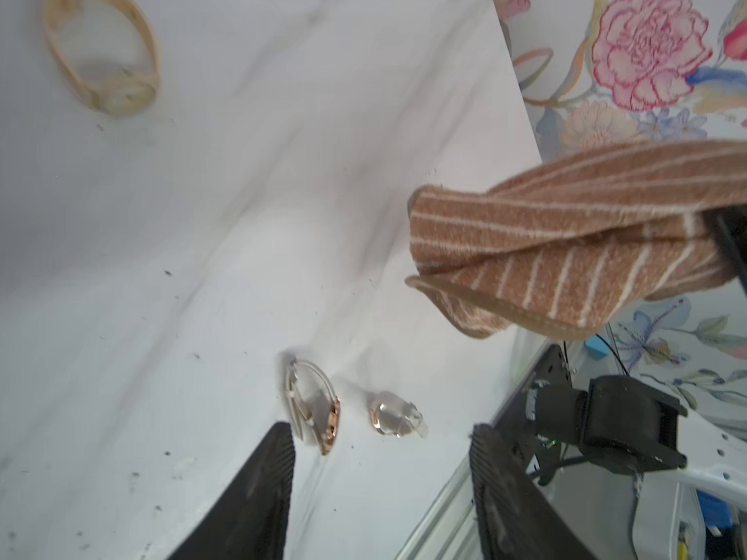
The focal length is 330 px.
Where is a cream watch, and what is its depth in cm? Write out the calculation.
Pixel: (121, 96)
Edges: (57, 63), (143, 14)
Span in the image = √((143 − 57)² + (63 − 14)²) = 99 px
Actual span ≈ 5.7 cm
Depth = focal length × actual span / span in the image = 330 × 5.7 / 99 = 19.0 cm
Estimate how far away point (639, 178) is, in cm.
13.3
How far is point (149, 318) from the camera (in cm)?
20.0
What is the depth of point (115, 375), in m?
0.188
